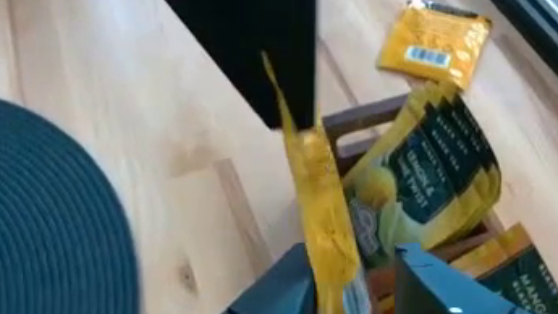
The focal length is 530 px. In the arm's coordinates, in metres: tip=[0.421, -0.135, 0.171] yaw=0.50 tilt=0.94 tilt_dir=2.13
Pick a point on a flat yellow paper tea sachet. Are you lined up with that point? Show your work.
Flat yellow paper tea sachet: pixel (327, 225)
Spot straight below the gripper: (364, 271)
Error right in the image ~ -0.007 m
Error up in the image ~ 0.007 m
Image right, in the arm's axes = (cos(yaw), sin(yaw)) = (cos(0.50), sin(0.50)) = (0.878, 0.479)
Image up, in the arm's axes = (-sin(yaw), cos(yaw)) = (-0.479, 0.878)
Move = error right * image right + error up * image up = -0.007 * (0.878, 0.479) + 0.007 * (-0.479, 0.878) = (-0.009, 0.003) m
Goal = tip + move = (0.421, -0.135) + (-0.009, 0.003) = (0.412, -0.132) m
Distance to move = sqrt((-0.009)**2 + 0.003**2) = 0.009 m
Lined up (within 0.02 m)? 0.009 < 0.02, so yes
